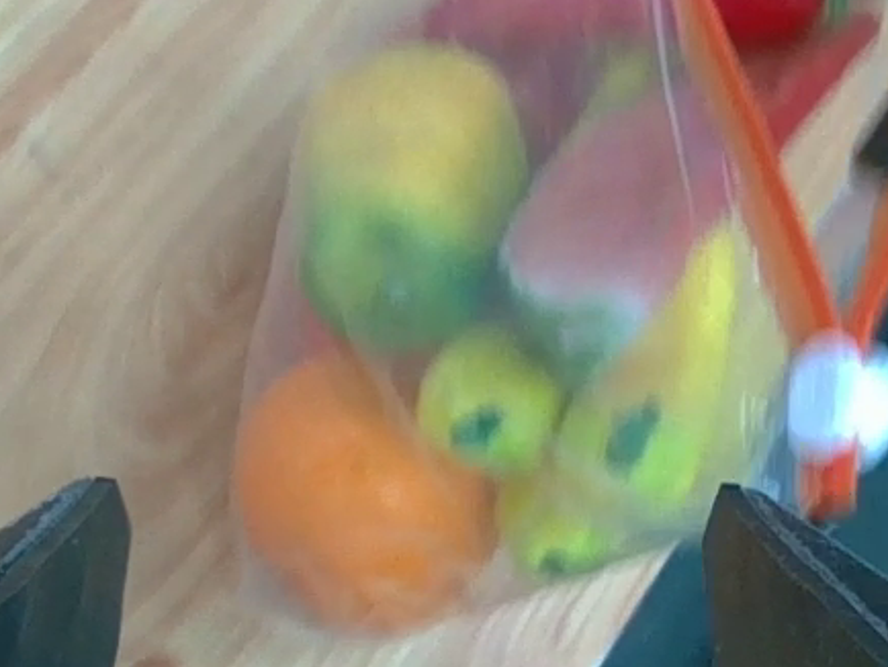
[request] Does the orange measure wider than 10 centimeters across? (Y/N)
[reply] N.
